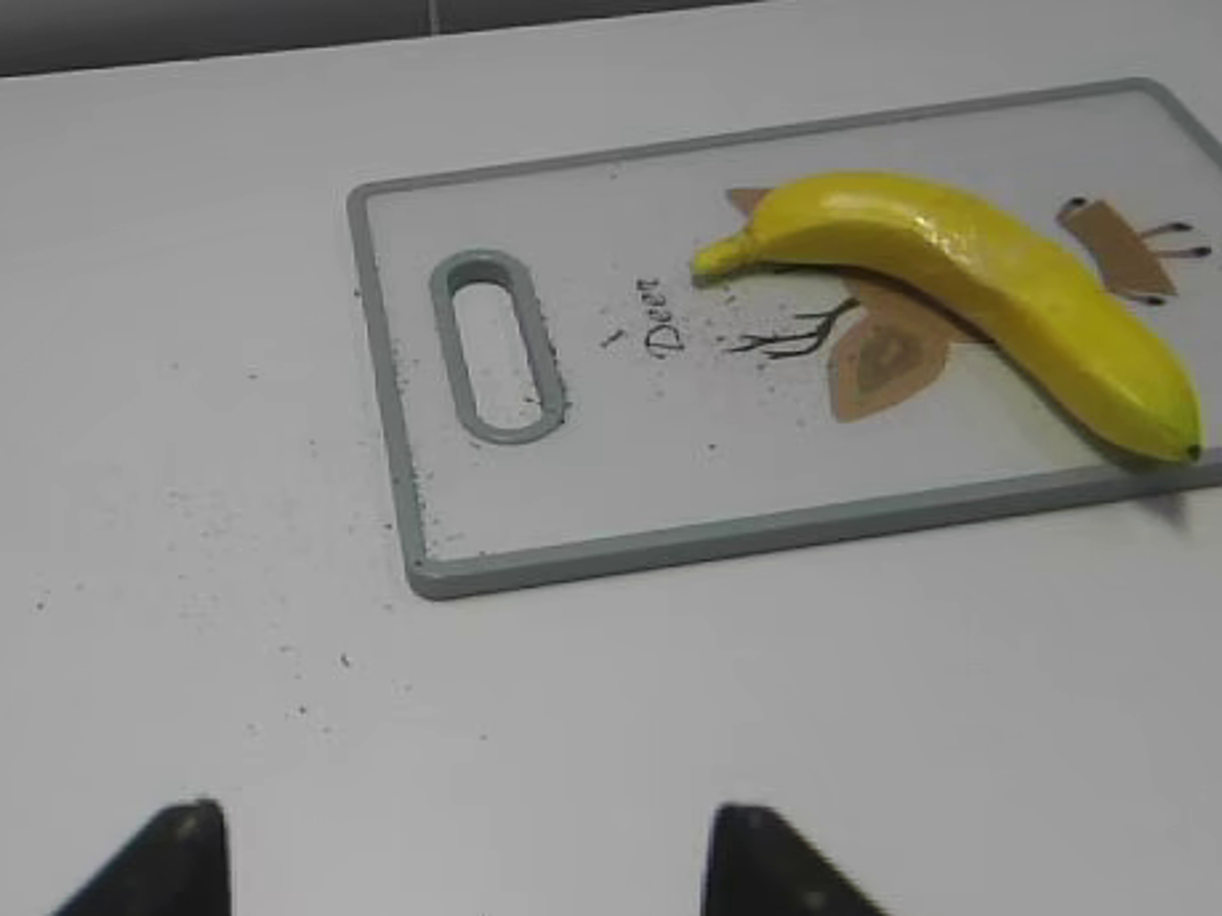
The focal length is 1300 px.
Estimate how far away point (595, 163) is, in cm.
56.5
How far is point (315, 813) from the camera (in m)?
0.379
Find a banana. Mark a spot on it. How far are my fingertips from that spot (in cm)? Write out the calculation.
Where the fingertips would meet: pixel (466, 907), depth ≈ 12.0 cm
Banana: pixel (1015, 286), depth ≈ 45.3 cm
Ahead = object depth − fingertip depth = 45.3 − 12.0 = 33.3 cm
Right of the fingertips ≈ 19.5 cm
Down from the fingertips ≈ -12.5 cm
Total distance = √(ahead² + right² + down²) = √(33.3² + 19.5² + (-12.5)²) = 40.6 cm
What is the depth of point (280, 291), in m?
0.529
